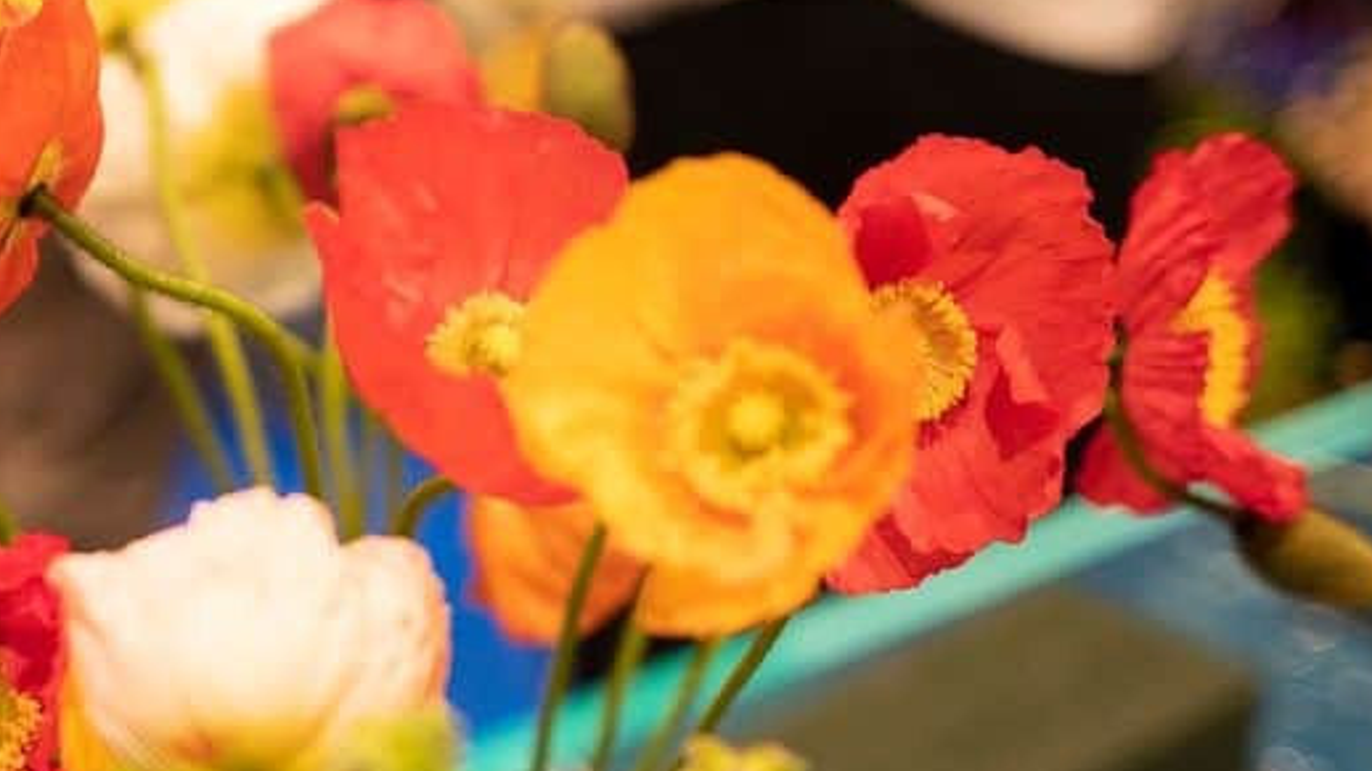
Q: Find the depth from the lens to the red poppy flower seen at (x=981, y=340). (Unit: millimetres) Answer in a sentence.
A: The camera is separated from the red poppy flower seen at (x=981, y=340) by 612 mm.
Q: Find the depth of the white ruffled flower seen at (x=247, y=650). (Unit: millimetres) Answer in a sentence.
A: The camera is separated from the white ruffled flower seen at (x=247, y=650) by 555 mm.
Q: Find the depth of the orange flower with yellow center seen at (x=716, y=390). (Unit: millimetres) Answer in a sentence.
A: The camera is separated from the orange flower with yellow center seen at (x=716, y=390) by 553 mm.
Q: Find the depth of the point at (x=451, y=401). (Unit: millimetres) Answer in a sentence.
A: The camera is separated from the point at (x=451, y=401) by 592 mm.
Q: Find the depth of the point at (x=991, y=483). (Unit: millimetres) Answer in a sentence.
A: The camera is separated from the point at (x=991, y=483) by 610 mm.
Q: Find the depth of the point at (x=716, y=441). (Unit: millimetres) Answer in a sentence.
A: The camera is separated from the point at (x=716, y=441) by 556 mm.
